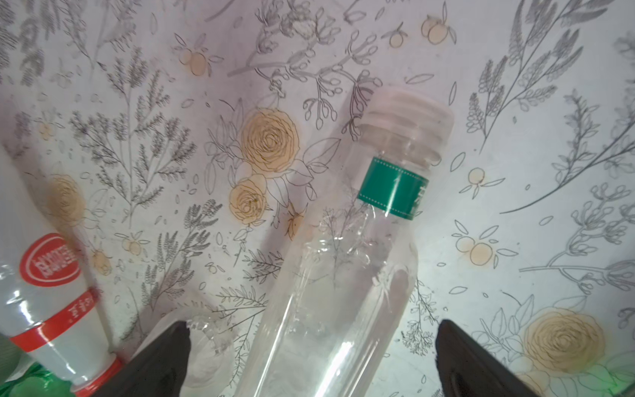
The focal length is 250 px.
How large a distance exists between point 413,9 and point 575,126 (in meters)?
0.098

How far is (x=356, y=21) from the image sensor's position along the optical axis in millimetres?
137

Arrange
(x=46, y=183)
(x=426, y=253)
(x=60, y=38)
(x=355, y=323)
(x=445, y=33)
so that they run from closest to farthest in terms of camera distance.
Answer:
1. (x=355, y=323)
2. (x=445, y=33)
3. (x=426, y=253)
4. (x=60, y=38)
5. (x=46, y=183)

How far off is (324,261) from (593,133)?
0.145m

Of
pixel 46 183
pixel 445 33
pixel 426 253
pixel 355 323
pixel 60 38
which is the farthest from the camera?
pixel 46 183

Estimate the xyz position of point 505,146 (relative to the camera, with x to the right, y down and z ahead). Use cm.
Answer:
(9.9, -2.6, 13.5)

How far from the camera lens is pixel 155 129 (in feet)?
0.571

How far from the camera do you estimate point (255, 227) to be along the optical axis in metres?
0.173

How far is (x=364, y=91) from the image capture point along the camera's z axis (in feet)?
0.470

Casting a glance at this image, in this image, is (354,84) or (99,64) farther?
(99,64)

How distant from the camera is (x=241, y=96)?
0.158 metres

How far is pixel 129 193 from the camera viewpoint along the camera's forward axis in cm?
18.9

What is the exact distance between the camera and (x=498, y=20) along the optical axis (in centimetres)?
12.5

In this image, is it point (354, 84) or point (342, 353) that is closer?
point (342, 353)

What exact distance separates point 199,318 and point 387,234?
16.4cm

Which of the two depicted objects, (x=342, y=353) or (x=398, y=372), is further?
(x=398, y=372)

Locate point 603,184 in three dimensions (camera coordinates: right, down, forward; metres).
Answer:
(0.144, -0.007, 0.130)

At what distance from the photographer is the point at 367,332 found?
10.6 centimetres

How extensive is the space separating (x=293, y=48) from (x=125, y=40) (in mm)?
118

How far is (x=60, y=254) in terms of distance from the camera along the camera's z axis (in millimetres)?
188

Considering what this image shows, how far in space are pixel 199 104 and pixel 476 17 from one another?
0.164 m

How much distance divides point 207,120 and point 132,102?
0.060 m

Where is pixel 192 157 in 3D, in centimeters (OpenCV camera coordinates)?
(-8.6, -2.6, 17.3)
